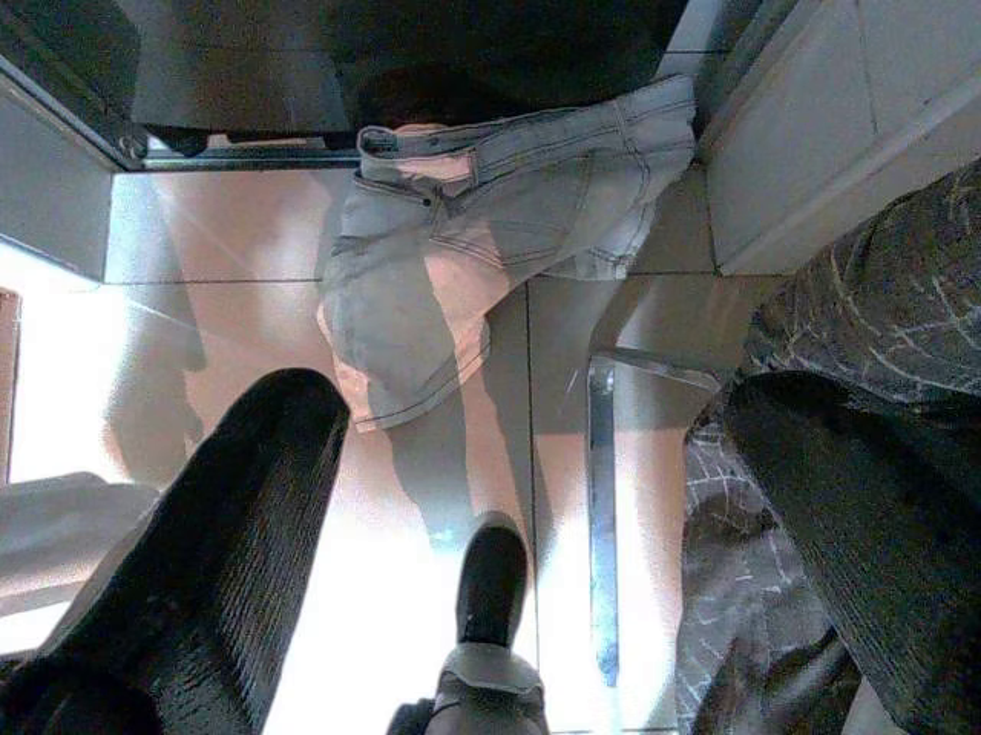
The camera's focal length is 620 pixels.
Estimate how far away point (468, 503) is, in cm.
64.6
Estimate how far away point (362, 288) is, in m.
0.59
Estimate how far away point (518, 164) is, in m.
0.63
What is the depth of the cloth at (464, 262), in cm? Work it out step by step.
True size ≈ 33.3 cm
Endpoints: (322, 286), (647, 233)
Size in the image = √((647 − 322)² + (286 − 233)²) = 329 px
Distance = focal length × true size / size in the image = 620 × 33.3 / 329 = 62.8 cm
